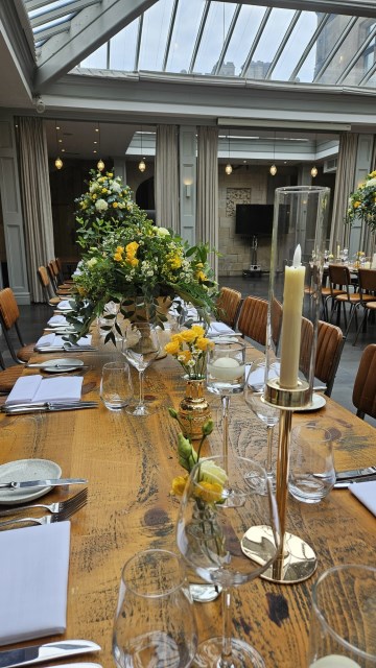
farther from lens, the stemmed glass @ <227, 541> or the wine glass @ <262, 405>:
The wine glass
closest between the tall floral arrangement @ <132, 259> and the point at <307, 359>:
The point at <307, 359>
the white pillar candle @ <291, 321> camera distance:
76 cm
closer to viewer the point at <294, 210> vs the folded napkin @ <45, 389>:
The point at <294, 210>
